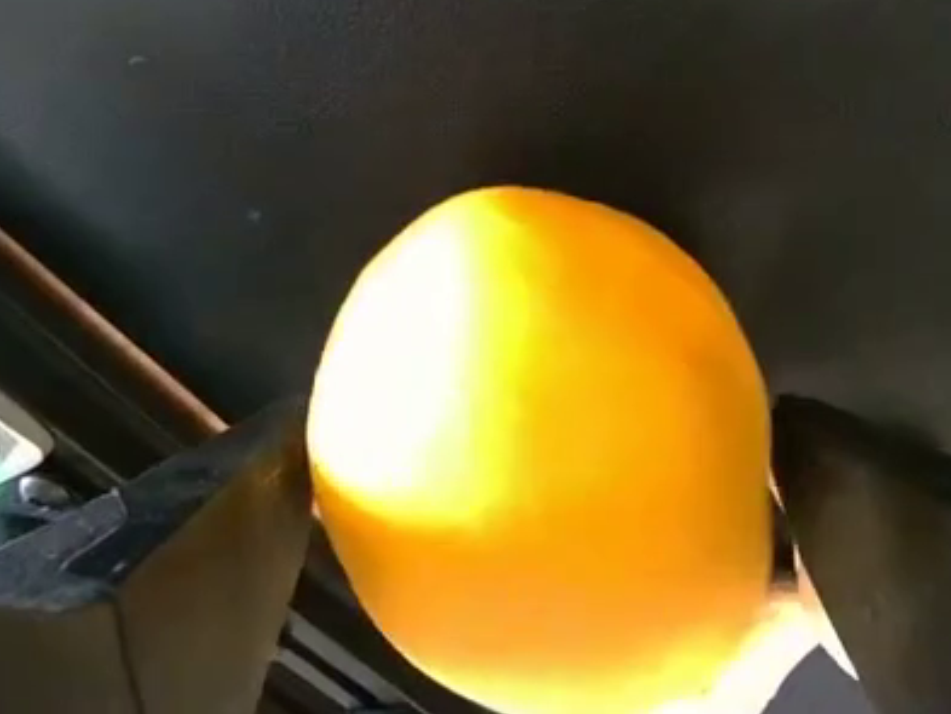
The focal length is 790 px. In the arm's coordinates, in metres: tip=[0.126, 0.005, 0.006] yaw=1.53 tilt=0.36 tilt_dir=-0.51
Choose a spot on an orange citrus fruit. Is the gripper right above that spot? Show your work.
Orange citrus fruit: pixel (535, 441)
Spot straight below the gripper: (548, 426)
Offset right in the image: about -0.001 m
Offset up in the image: about 0.017 m
Image right, in the arm's axes = (cos(yaw), sin(yaw)) = (cos(1.53), sin(1.53)) = (0.041, 0.999)
Image up, in the arm's axes = (-sin(yaw), cos(yaw)) = (-0.999, 0.041)
Move = offset right * image right + offset up * image up = -0.001 * (0.041, 0.999) + 0.017 * (-0.999, 0.041) = (-0.017, 0.000) m
Target = tip + move = (0.126, 0.005) + (-0.017, 0.000) = (0.109, 0.005) m
Length of the move = sqrt((-0.017)^2 + 0.000^2) = 0.017 m
Lined up (within 0.02 m)? 0.017 < 0.02, so yes
